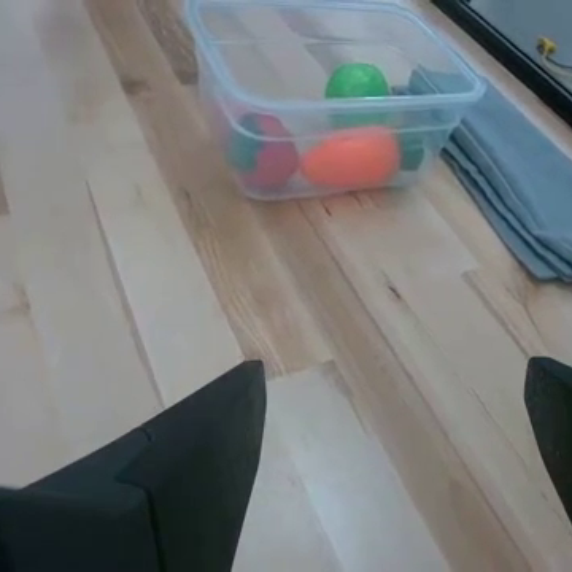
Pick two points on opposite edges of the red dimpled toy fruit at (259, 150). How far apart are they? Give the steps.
Real size ~ 4.0 cm
Edges: (230, 145), (297, 158)
Size in the image = sqrt((297 - 230)**2 + (158 - 145)**2) = 68 px
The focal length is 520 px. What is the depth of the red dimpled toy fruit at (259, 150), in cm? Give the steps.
Distance = focal length * real size / size in the image = 520 * 4.0 / 68 = 30.6 cm
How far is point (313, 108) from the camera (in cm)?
27.4
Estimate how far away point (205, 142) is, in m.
0.364
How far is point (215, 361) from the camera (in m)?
0.259
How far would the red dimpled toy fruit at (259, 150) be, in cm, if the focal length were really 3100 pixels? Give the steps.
Distance = focal length * real size / size in the image = 3100 * 4.0 / 68 = 182.4 cm
